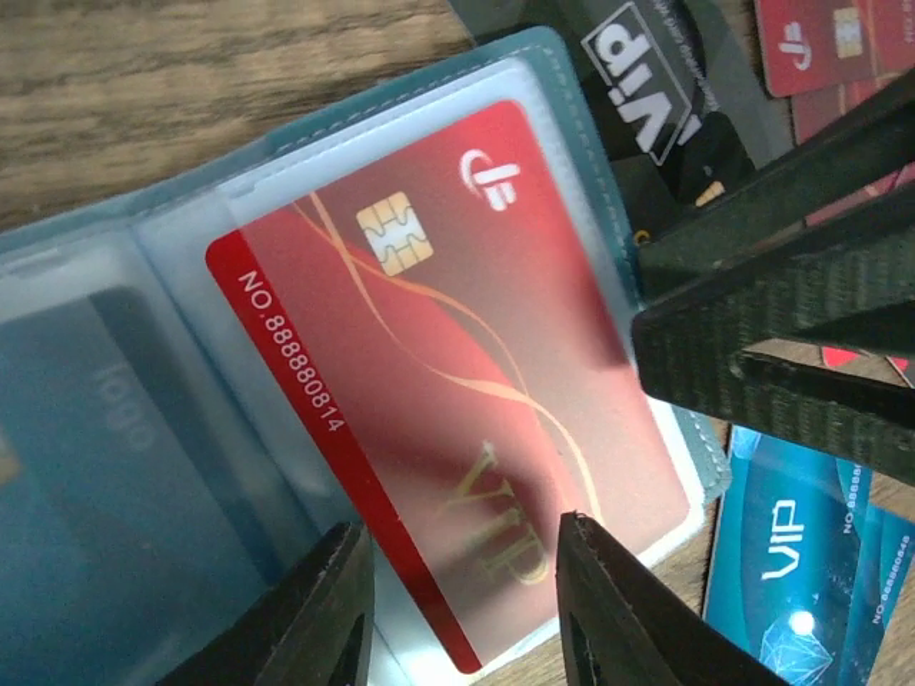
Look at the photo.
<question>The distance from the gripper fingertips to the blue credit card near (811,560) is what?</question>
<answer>10.8 cm.</answer>
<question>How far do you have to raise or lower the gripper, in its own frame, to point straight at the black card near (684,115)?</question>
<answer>Up by 6.7 cm.</answer>
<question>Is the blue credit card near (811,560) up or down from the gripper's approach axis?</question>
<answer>Down.</answer>
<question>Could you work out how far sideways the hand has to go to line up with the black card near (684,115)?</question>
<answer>Right by 4.7 cm.</answer>
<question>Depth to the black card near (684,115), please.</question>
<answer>12.0 cm.</answer>
